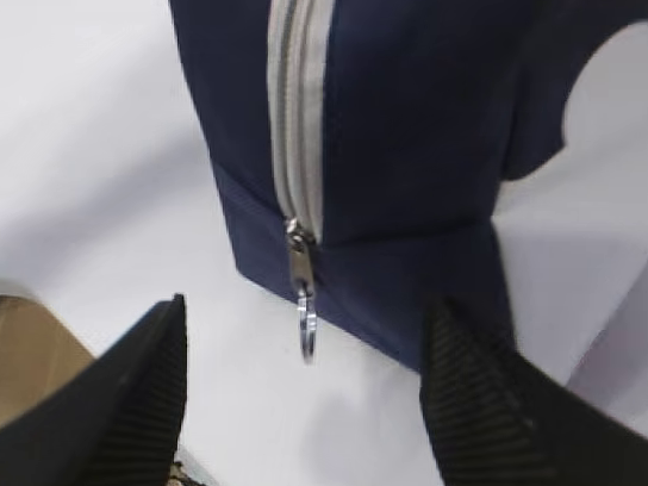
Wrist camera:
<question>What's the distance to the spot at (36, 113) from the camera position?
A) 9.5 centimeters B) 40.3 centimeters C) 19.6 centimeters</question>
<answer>B</answer>
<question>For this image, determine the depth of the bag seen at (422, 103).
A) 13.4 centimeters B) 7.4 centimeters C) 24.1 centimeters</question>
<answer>A</answer>
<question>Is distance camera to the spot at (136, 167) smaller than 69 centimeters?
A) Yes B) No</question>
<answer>A</answer>
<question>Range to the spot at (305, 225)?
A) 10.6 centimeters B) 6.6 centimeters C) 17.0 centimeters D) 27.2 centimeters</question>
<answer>C</answer>
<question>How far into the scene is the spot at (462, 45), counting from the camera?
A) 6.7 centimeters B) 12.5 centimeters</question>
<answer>B</answer>
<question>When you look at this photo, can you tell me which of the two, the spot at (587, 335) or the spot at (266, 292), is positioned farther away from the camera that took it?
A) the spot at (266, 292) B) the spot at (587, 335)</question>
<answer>A</answer>
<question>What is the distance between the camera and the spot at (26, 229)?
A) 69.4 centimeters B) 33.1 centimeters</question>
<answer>B</answer>
